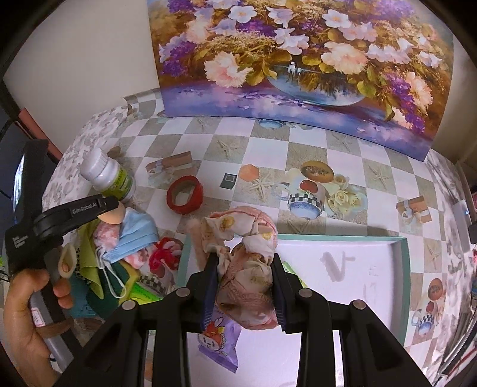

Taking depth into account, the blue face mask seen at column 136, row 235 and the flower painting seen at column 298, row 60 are 35.9 centimeters apart.
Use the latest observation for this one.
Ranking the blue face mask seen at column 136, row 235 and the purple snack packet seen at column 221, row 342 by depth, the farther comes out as the blue face mask.
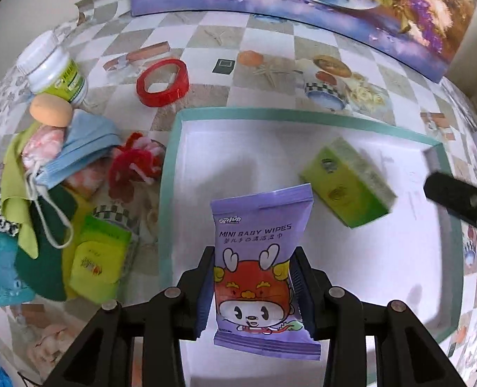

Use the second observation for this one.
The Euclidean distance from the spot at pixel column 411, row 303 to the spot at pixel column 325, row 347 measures 10.5 centimeters.
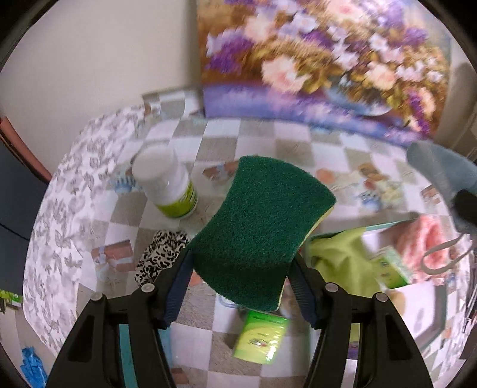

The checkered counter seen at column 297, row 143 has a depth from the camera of 29.9 centimeters.
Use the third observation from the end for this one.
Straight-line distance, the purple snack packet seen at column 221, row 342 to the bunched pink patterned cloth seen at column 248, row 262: 11.1 centimeters.
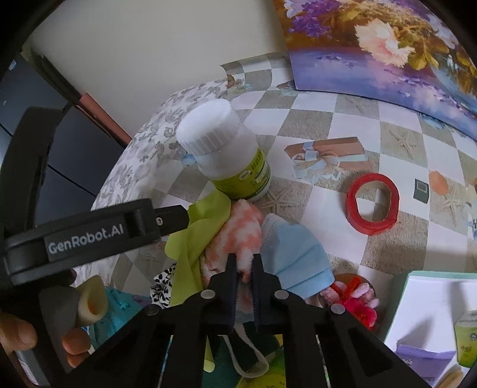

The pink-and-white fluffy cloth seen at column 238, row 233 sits 13.3 centimeters from the camera.
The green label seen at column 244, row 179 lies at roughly 15.7 centimeters from the camera.
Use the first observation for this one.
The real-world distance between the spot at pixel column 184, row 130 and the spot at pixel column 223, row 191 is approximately 17.2 centimeters.
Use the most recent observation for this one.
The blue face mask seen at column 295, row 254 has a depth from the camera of 12.9 centimeters.
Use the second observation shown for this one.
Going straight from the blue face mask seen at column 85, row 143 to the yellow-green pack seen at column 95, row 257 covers 9.2 centimeters.
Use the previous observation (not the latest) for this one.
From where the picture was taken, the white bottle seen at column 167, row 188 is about 18.2 centimeters away.
